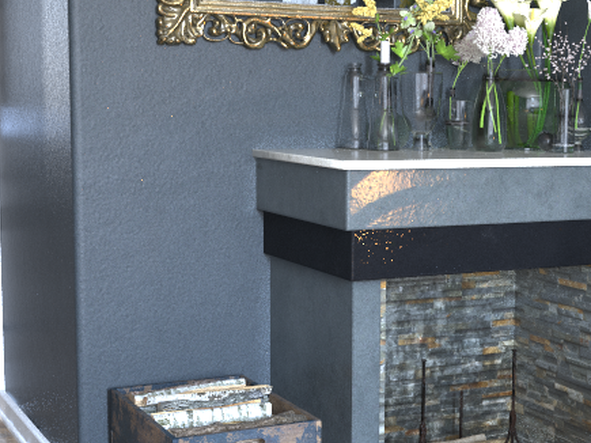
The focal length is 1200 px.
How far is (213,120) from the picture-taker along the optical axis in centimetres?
344

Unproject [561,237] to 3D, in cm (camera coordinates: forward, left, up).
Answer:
(324, -73, -4)

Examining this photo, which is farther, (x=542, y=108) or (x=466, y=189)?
(x=542, y=108)

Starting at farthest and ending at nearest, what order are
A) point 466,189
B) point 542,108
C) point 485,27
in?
point 542,108
point 485,27
point 466,189

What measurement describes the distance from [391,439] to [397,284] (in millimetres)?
487

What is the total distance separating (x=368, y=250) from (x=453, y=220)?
243mm

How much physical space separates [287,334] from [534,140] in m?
0.93

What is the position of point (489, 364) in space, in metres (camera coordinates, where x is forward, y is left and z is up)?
(3.84, -0.63, -0.46)

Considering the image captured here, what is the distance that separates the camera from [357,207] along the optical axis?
297 cm

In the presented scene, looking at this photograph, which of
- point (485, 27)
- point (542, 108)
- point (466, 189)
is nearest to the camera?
point (466, 189)

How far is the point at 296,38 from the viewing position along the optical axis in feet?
11.5

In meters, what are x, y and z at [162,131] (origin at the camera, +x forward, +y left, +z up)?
(3.38, 0.36, 0.25)

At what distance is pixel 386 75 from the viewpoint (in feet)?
11.2

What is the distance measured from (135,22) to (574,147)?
1.28 meters

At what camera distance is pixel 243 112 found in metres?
3.47

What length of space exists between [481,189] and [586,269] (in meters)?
0.58

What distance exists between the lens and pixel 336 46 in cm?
350

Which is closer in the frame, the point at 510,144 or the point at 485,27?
the point at 485,27

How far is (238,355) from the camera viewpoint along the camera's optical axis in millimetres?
3537

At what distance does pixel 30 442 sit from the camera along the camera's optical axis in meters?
3.87

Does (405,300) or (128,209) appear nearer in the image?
(128,209)

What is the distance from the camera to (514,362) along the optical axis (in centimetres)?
343

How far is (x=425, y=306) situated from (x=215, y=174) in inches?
31.0
